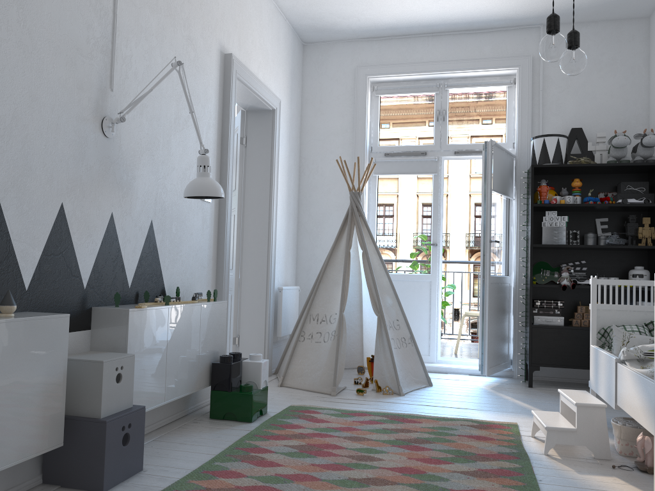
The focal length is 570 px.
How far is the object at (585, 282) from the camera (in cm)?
427.3
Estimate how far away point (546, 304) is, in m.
4.37
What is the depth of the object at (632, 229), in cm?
429.1
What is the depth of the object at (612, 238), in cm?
427.1
